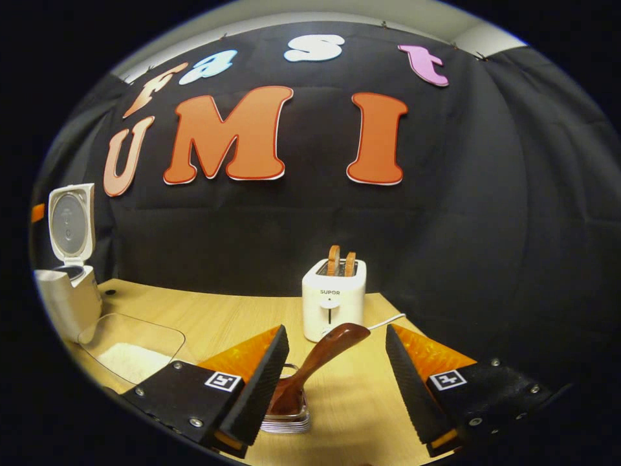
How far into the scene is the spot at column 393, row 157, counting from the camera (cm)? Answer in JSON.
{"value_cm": 47.3}
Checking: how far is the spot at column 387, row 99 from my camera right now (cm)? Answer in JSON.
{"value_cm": 43.1}
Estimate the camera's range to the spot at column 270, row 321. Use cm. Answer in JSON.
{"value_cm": 44.9}
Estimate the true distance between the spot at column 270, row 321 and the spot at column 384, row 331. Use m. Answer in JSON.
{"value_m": 0.267}
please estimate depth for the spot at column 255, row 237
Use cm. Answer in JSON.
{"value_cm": 52.6}
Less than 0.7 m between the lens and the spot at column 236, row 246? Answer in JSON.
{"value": true}
